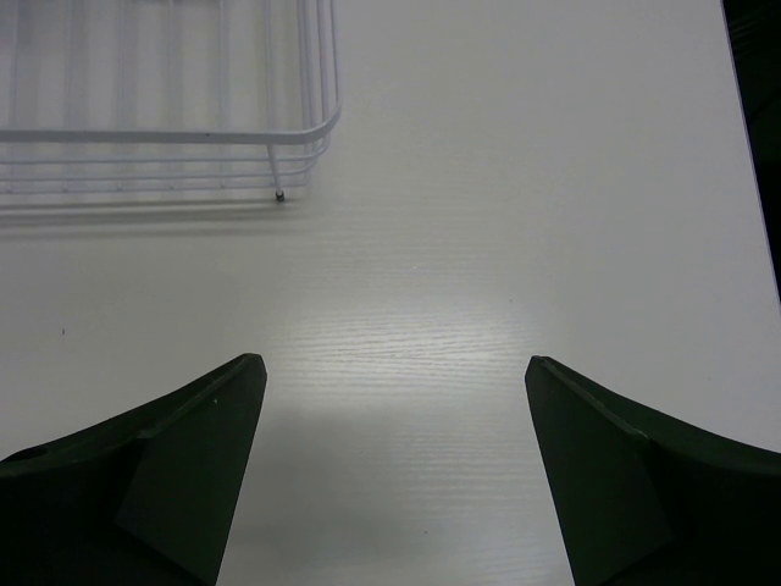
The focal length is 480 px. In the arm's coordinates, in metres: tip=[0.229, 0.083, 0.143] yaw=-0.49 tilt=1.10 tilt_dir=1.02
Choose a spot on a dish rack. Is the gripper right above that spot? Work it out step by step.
Dish rack: pixel (131, 97)
Going straight down, the gripper lands at: (363, 393)
Offset right in the picture ≈ -0.159 m
Offset up in the picture ≈ 0.192 m
Picture right, in the arm's axes = (cos(yaw), sin(yaw)) = (cos(-0.49), sin(-0.49)) = (0.882, -0.471)
Picture up, in the arm's axes = (-sin(yaw), cos(yaw)) = (0.471, 0.882)
Move = offset right * picture right + offset up * picture up = -0.159 * (0.882, -0.471) + 0.192 * (0.471, 0.882) = (-0.050, 0.244) m
Target = tip + move = (0.229, 0.083) + (-0.050, 0.244) = (0.179, 0.327) m
Length of the move = sqrt((-0.050)^2 + 0.244^2) = 0.249 m
Lined up (within 0.02 m)? 0.249 >= 0.02, so no
